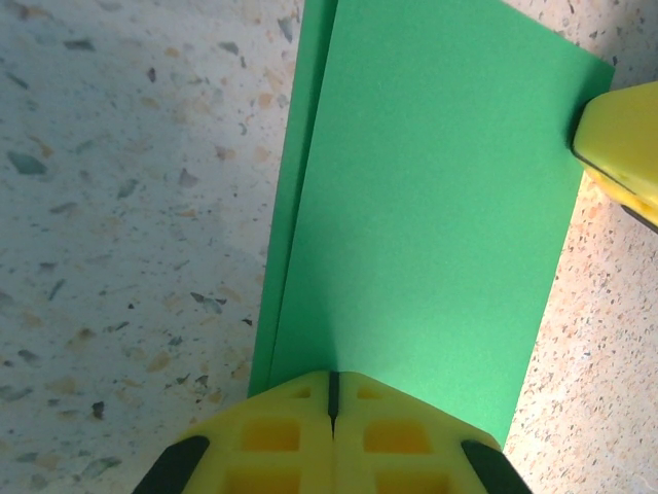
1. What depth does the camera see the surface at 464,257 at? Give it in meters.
0.104
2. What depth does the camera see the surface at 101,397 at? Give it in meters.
0.069
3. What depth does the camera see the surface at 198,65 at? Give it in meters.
0.061
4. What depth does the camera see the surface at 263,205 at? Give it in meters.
0.073
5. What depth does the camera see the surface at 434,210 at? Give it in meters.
0.094
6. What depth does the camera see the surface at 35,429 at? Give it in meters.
0.065
